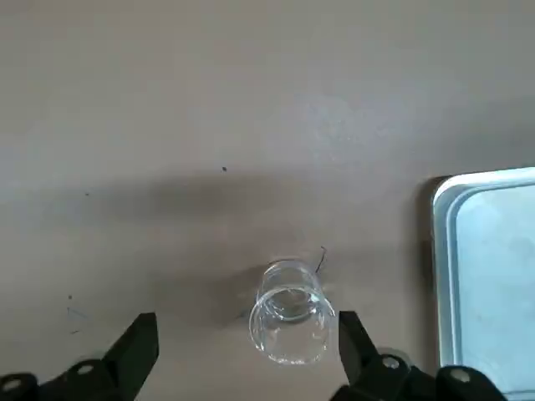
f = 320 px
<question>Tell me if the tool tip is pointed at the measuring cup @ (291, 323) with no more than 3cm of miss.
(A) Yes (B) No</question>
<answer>B</answer>
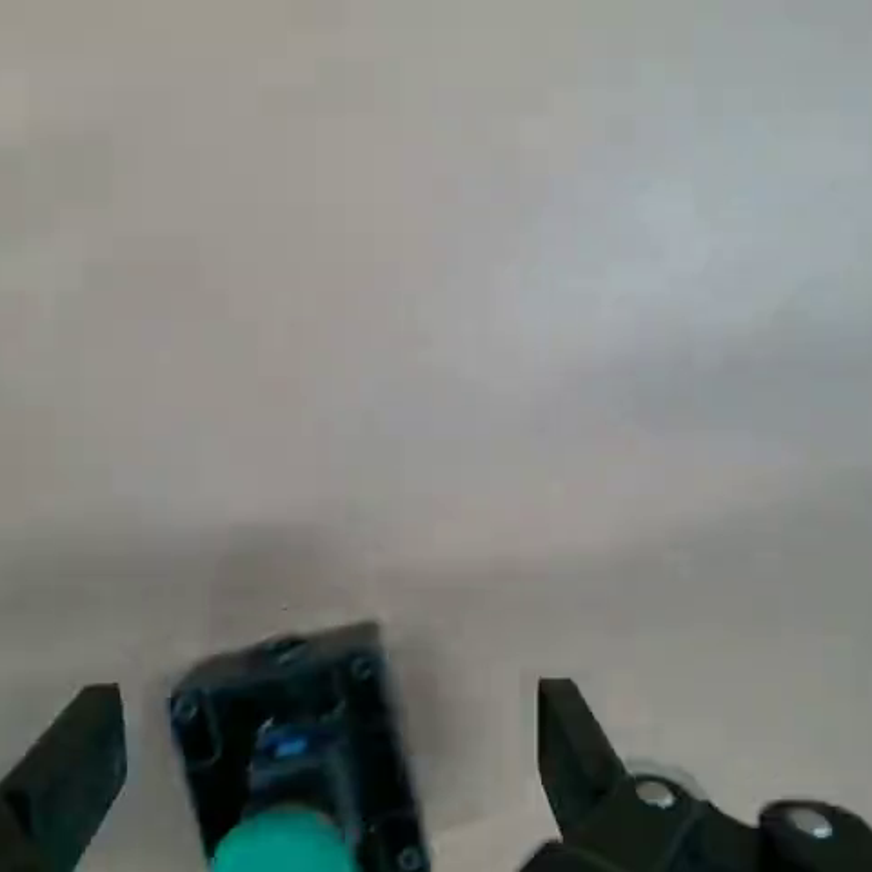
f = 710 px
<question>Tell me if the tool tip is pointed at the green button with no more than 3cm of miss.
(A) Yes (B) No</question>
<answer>B</answer>
